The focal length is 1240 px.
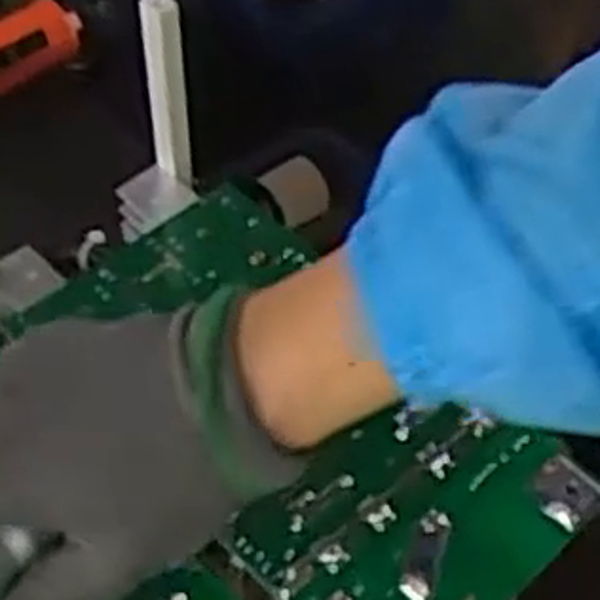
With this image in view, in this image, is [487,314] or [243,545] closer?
[487,314]

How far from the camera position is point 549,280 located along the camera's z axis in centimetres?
33.4

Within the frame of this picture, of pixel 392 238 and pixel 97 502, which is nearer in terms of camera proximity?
pixel 392 238

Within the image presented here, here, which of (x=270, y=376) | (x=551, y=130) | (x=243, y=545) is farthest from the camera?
(x=243, y=545)

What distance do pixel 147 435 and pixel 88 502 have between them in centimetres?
2.7

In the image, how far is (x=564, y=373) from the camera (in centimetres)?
34.3

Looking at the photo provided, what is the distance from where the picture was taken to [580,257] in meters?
0.326

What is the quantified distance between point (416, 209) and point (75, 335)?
0.125 m

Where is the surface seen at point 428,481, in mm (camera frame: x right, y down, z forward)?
(50, 71, 480)

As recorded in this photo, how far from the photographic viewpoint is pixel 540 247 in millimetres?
331

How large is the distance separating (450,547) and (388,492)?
32 mm

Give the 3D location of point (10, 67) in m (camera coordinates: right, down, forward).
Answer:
(-0.173, -0.140, 0.759)

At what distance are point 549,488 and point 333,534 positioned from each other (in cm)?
8.7

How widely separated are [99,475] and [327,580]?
10.8cm

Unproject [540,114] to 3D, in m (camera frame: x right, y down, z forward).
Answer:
(0.067, -0.052, 0.342)

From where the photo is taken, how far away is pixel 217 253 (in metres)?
0.544

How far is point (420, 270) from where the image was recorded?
0.340m

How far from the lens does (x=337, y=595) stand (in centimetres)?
44.4

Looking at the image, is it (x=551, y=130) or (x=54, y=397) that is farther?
(x=54, y=397)

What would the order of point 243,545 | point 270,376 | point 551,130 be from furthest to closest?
point 243,545, point 270,376, point 551,130

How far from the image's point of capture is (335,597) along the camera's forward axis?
0.444 meters

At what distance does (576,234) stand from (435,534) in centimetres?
17.5

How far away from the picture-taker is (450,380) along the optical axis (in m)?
0.351
